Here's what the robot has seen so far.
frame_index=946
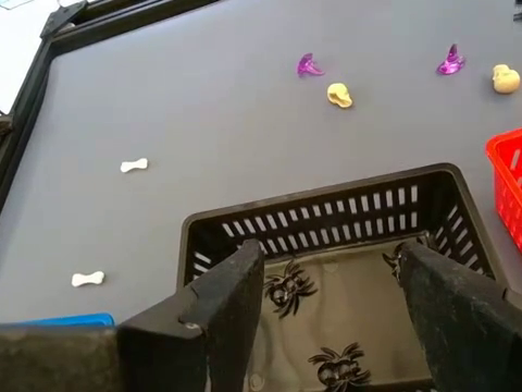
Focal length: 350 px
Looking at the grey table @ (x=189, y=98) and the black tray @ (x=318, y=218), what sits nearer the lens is the black tray.
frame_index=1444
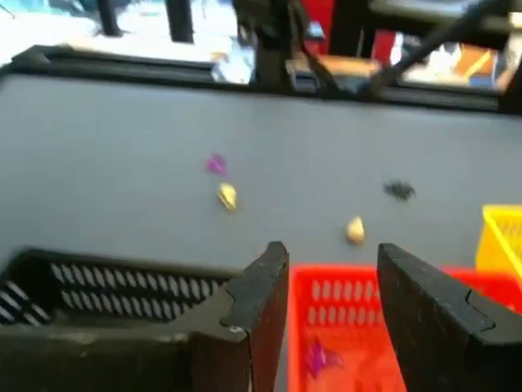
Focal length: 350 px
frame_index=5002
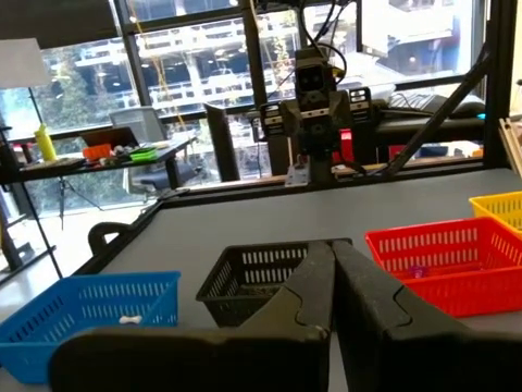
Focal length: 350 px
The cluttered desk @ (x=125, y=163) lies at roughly 80.8 inches from the camera.
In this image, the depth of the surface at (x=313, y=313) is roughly 2.5 inches.
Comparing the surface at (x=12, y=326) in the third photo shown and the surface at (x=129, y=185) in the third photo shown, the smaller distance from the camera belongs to the surface at (x=12, y=326) in the third photo shown.
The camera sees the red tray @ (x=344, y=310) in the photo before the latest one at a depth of 9.3 inches.
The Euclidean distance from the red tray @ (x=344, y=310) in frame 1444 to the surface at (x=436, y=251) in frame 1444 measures 5.0 inches.
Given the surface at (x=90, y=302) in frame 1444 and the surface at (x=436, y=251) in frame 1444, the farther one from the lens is the surface at (x=436, y=251) in frame 1444.
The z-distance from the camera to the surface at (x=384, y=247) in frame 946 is 8.6 inches.
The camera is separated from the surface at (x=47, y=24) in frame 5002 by 117.1 inches.
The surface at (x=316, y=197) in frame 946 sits 7.6 inches from the camera.
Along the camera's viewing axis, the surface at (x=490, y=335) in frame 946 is 2.3 inches out.
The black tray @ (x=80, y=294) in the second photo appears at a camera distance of 9.6 inches.
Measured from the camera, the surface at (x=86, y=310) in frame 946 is 10.6 inches away.
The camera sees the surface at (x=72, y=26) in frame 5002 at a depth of 117.2 inches.
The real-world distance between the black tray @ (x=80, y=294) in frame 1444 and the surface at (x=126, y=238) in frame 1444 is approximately 2.9 inches.
